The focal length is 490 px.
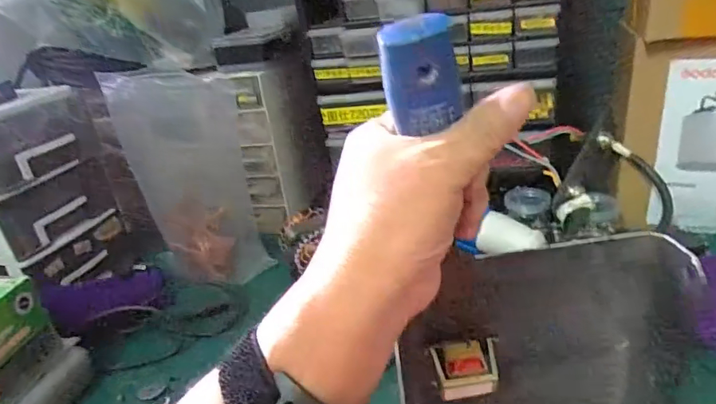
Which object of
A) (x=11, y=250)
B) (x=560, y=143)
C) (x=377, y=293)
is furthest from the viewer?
(x=560, y=143)

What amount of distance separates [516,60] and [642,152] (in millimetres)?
214

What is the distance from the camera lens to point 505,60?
0.682 meters

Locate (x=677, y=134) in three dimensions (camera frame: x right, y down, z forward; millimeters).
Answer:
(422, -89, 651)

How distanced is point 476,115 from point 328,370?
119 mm

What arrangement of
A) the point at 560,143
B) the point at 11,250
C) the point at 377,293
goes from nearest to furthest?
1. the point at 377,293
2. the point at 11,250
3. the point at 560,143

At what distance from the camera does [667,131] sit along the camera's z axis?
656 millimetres

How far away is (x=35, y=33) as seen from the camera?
2.514ft

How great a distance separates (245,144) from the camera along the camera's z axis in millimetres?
740

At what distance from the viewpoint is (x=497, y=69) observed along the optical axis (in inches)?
27.19

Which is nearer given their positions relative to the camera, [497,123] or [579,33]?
[497,123]

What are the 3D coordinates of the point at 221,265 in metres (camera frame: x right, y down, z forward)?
(-0.207, 0.096, 0.746)

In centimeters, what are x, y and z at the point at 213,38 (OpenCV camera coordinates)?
(-22.5, -25.4, 76.6)

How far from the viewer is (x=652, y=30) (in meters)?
0.604

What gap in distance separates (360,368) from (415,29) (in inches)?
5.19

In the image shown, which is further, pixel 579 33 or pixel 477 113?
pixel 579 33

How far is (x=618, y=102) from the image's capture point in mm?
704

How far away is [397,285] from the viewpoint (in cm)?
19.7

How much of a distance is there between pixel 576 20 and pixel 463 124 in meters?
0.542

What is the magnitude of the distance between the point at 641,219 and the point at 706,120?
157 millimetres

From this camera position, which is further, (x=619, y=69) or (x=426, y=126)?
(x=619, y=69)

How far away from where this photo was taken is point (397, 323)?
8.23 inches

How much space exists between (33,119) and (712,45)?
0.858 m
